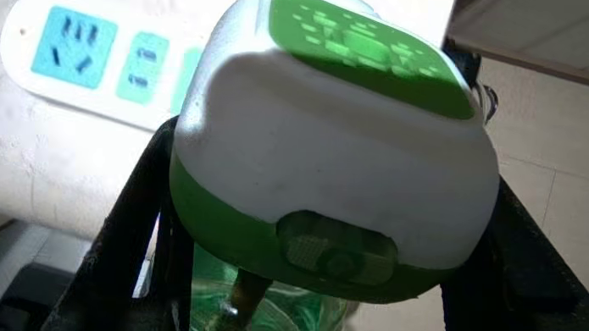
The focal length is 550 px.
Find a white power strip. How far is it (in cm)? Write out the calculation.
Location: (97, 56)
Edge pixels: (79, 107), (114, 5)
Size in pixels = sqrt((114 - 79)**2 + (107 - 5)**2) = 108 px
True size ~ 5.6 cm
Distance = focal length * true size / size in pixels = 550 * 5.6 / 108 = 28.5 cm
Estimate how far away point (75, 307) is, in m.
0.080
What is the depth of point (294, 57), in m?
0.088
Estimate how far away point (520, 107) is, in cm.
103.5
